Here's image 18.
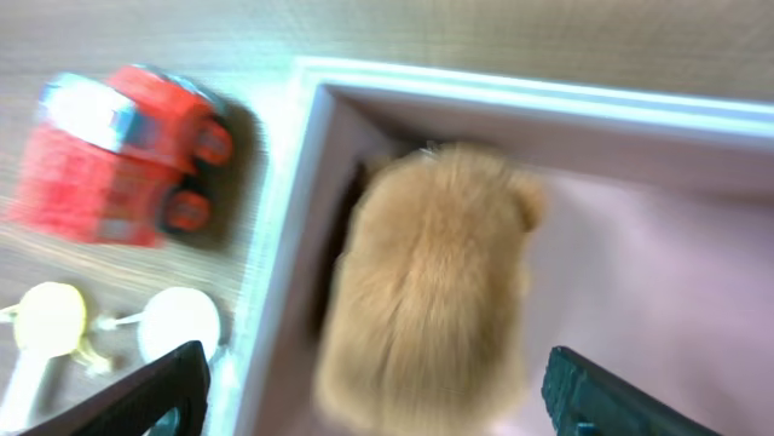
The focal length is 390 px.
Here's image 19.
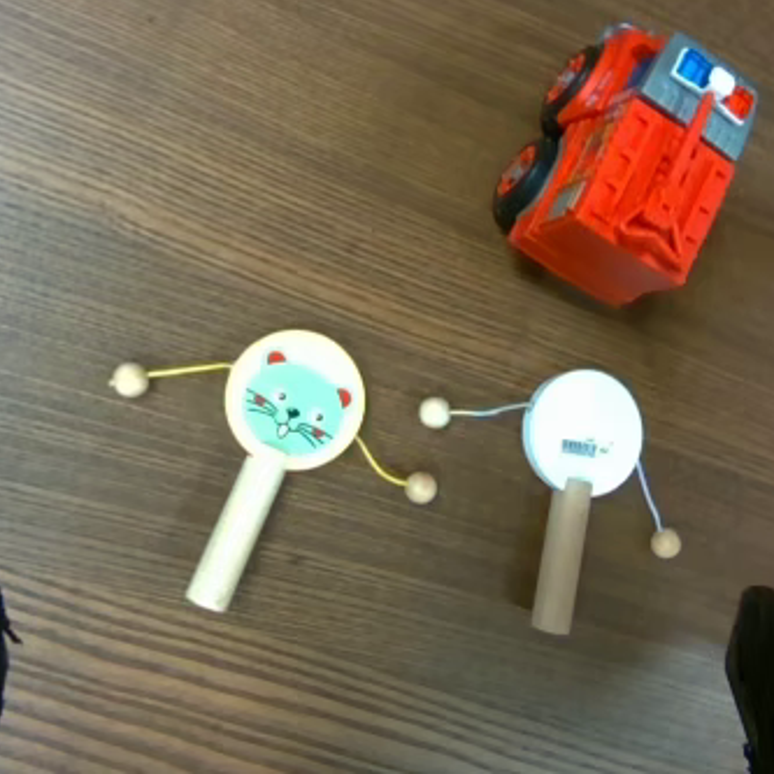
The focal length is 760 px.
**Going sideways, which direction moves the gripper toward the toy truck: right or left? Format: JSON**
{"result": "right"}

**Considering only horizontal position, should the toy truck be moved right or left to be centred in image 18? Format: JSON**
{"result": "right"}

